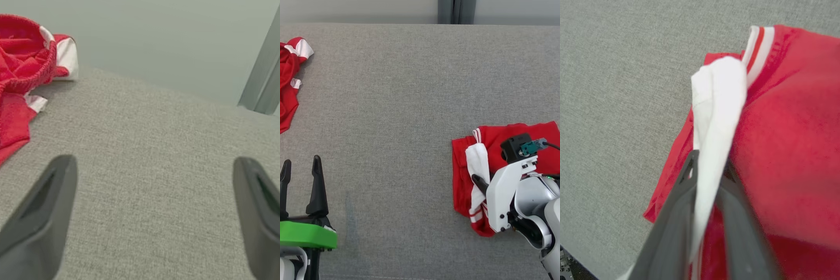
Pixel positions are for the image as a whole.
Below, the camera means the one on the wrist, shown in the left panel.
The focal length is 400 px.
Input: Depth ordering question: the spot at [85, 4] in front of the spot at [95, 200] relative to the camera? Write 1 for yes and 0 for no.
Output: 0
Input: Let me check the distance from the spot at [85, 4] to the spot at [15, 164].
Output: Approximately 20.0 in.
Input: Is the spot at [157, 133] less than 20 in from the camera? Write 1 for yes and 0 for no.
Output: 1
